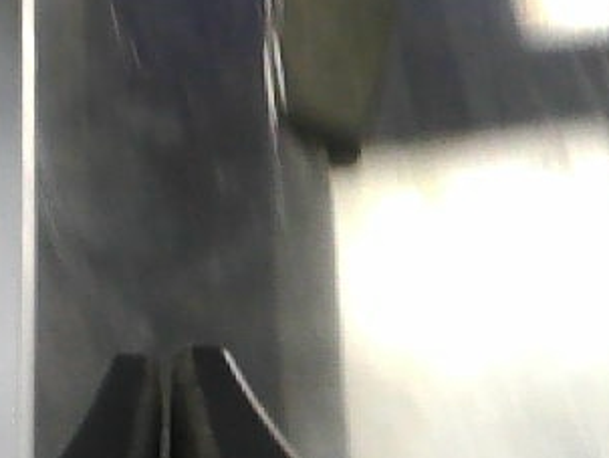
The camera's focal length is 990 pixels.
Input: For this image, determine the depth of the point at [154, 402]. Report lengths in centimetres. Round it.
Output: 10 centimetres
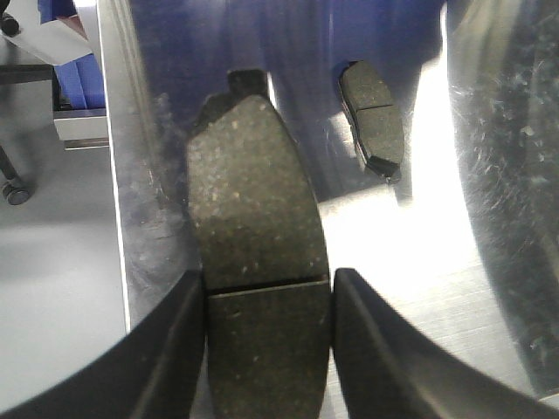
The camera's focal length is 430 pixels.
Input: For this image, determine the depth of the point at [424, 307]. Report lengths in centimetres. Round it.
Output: 29 centimetres
